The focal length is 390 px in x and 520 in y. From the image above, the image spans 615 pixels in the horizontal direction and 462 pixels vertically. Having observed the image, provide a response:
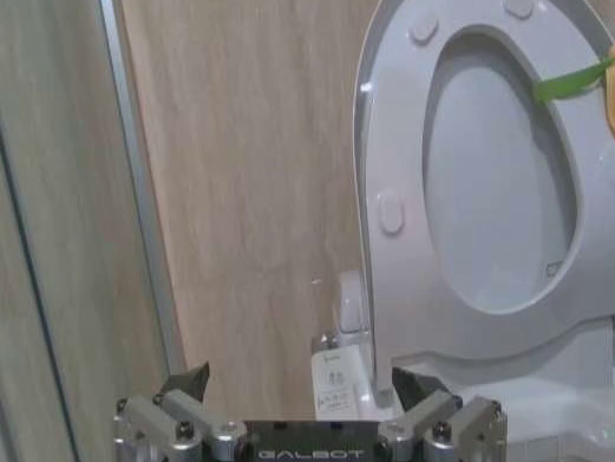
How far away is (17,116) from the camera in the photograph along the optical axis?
81.4cm

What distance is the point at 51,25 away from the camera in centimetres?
79.9

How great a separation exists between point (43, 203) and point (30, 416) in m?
0.379

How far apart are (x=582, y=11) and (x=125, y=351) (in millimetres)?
943

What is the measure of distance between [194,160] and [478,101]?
0.566m

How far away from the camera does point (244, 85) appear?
0.829m

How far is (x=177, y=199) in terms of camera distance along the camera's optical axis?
2.815ft

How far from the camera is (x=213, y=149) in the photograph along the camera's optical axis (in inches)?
33.27

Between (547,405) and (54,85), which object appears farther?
(54,85)

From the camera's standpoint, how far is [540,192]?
0.594 m

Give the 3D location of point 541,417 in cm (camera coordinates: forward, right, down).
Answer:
(57.2, 34.3, 20.6)

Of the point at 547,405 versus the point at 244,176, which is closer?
the point at 547,405

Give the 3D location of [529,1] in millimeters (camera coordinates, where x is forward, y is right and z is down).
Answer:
(559, 305, -236)

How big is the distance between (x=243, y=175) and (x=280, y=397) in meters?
0.413

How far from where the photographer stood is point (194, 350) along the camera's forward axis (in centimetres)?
91.2

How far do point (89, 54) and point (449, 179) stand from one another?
0.740 meters

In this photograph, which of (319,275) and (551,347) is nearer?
(551,347)

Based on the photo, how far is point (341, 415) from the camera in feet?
1.944

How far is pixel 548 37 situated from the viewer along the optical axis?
1.818 ft

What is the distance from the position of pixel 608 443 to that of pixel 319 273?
54.8cm

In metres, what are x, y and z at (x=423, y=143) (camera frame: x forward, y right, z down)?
(0.579, 0.169, -0.095)
